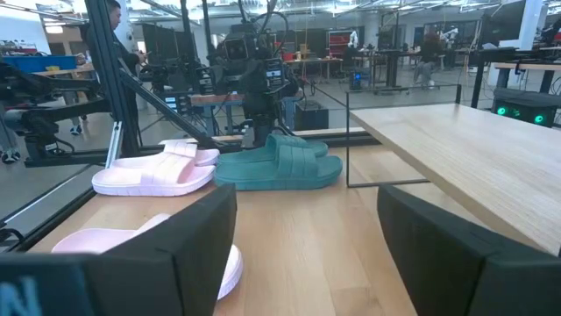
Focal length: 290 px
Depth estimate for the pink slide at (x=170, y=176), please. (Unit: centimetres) About 53.9cm.
